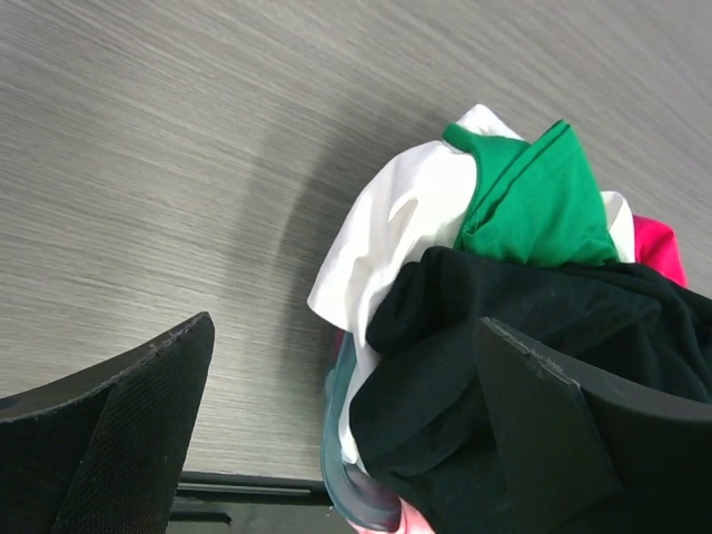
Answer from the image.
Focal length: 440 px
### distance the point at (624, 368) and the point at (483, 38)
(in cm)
around 28.4 cm

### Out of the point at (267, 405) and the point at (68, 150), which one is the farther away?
the point at (267, 405)

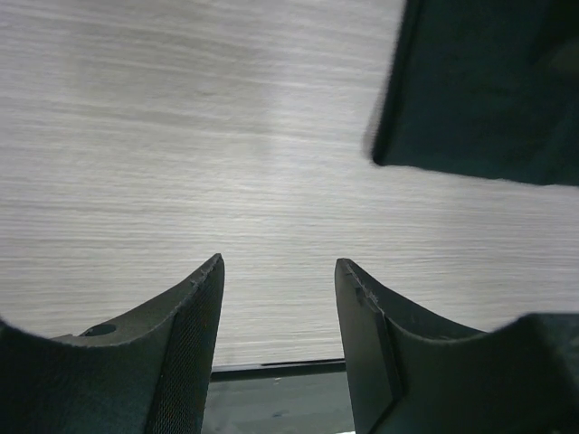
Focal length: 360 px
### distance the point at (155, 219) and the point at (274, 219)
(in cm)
around 8.8 cm

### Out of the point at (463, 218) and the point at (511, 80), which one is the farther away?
the point at (463, 218)

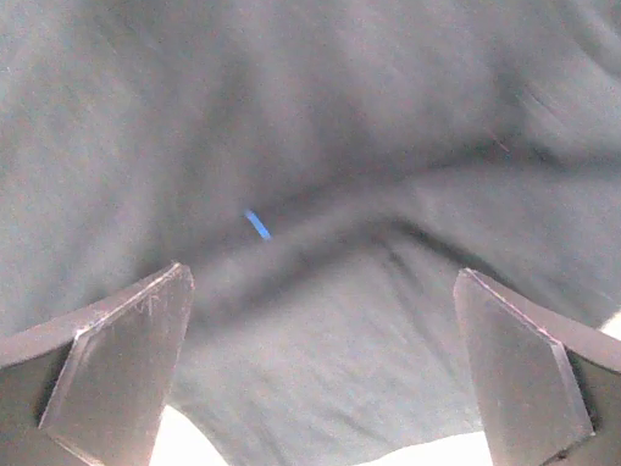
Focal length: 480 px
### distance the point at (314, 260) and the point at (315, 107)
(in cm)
around 6.7 cm

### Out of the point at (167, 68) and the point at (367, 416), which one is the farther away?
the point at (367, 416)

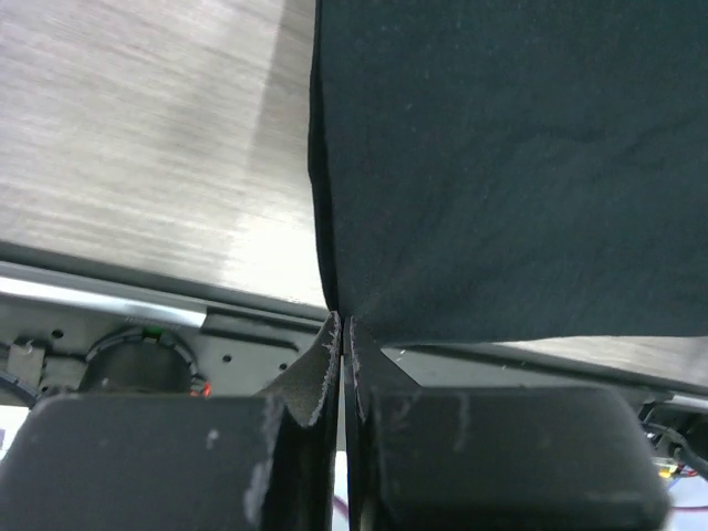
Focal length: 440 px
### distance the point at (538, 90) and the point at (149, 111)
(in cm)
around 23.9 cm

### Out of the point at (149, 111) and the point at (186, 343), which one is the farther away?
the point at (186, 343)

